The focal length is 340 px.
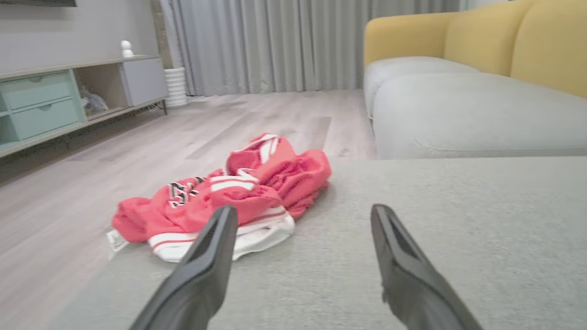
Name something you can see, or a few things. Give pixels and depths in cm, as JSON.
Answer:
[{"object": "garment", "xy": [235, 194], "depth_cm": 29.5}, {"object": "TV cabinet", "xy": [1, 115], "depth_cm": 163.3}]

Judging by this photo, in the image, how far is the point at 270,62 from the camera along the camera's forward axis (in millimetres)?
3818

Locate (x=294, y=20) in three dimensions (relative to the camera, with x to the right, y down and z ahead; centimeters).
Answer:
(1.8, -151.1, 364.1)

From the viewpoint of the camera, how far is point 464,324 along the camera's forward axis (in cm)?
6.1

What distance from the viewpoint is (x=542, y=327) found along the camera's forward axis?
0.631ft

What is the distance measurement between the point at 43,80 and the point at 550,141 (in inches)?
88.16

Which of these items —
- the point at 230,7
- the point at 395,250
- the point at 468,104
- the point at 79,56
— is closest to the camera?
the point at 395,250

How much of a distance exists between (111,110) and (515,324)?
8.928 feet

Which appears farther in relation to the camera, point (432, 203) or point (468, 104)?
point (468, 104)

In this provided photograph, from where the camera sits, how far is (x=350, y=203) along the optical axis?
0.361 metres

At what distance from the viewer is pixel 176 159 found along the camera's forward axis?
1.822 metres

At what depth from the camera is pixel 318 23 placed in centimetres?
361.7

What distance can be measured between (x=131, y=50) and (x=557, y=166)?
3362 millimetres

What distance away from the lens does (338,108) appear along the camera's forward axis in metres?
2.780

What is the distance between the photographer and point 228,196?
29.8cm

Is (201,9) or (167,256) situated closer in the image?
(167,256)

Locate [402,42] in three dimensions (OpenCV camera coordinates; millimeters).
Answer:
(878, -978, 2736)

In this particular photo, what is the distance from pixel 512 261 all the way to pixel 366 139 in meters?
1.678
